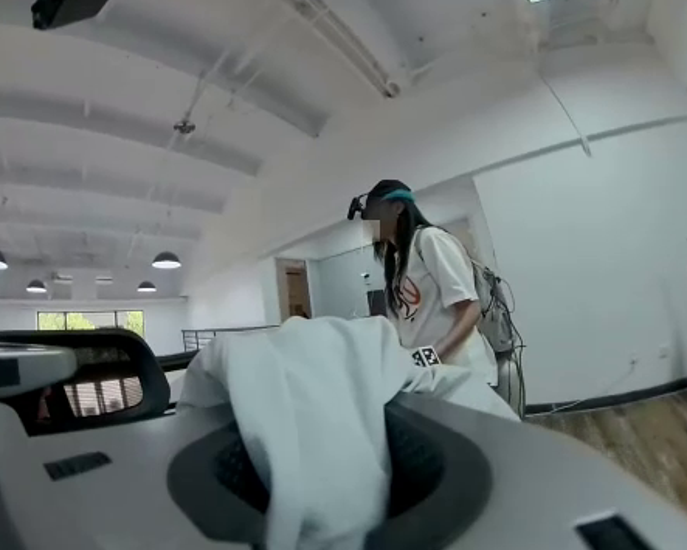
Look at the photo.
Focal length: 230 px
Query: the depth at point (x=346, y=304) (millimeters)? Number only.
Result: 5310
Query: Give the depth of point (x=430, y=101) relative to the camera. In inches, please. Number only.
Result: 82.4
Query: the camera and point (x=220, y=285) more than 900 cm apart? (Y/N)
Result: N
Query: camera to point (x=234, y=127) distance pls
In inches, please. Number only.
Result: 111.7
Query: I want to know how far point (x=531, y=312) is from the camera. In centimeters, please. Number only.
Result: 176.4
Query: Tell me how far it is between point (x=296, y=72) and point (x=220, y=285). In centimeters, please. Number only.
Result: 476.3
